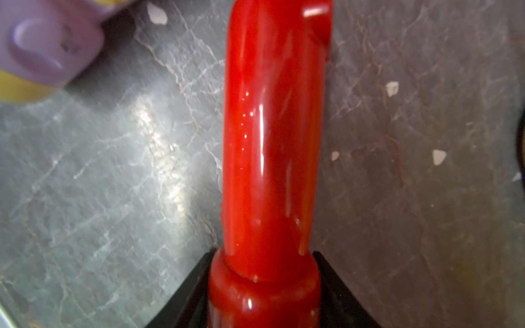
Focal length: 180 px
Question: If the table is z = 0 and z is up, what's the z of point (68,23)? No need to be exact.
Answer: 1 inch

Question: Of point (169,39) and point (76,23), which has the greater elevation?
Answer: point (76,23)

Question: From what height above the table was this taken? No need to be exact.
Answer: 4 inches

